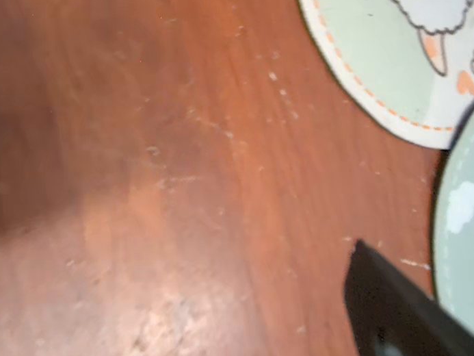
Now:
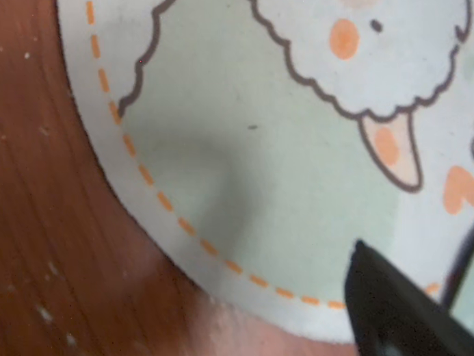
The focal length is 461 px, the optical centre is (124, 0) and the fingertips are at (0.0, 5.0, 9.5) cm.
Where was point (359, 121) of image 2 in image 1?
[418, 30]
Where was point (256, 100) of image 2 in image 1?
[372, 2]
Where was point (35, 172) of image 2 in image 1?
[272, 3]
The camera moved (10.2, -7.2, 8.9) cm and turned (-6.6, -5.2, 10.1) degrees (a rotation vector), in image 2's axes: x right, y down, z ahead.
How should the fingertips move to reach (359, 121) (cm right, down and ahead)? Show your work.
Same point in image 1: (418, 30)
Lens distortion: small
Corrected for the turn = (418, 30) rotated by (6.6, 5.2, -10.1) degrees = (478, -82)
Disparity in y = -82 - 121 = -203 px
Pixels from centre = -82 - 0 = -82 px
Depth = (focal length · move down - pixels from centre · move ahead) / disparity = (461 · (-7.2) - (-82) · 8.9) / (-203) = (-3319.2 - (-729.8)) / (-203) = -2589.4 / (-203) = 12.8 cm
Right of the camera ≈ 6.5 cm
Down from the camera ≈ 3.1 cm
Offset = (right, down, depth) - fingertips = (6.5, 3.1, 12.8) - (0.0, 5.0, 9.5) = (6.5, -1.9, 3.3) cm
Between the fingers? no
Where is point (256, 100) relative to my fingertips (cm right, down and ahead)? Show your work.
Same point in image 1: (372, 2)
Lens distortion: small
Corrected for the turn = (372, 2) rotated by (6.6, 5.2, -10.1) degrees = (424, -103)
Disparity in y = -103 - 100 = -203 px
Pixels from centre = -103 - 0 = -103 px
Depth = (focal length · move down - pixels from centre · move ahead) / disparity = (461 · (-7.2) - (-103) · 8.9) / (-203) = (-3319.2 - (-916.7)) / (-203) = -2402.5 / (-203) = 11.8 cm
Right of the camera ≈ 3.4 cm
Down from the camera ≈ 2.4 cm
Offset = (right, down, depth) - fingertips = (3.4, 2.4, 11.8) - (0.0, 5.0, 9.5) = (3.4, -2.6, 2.3) cm
Between the fingers? no
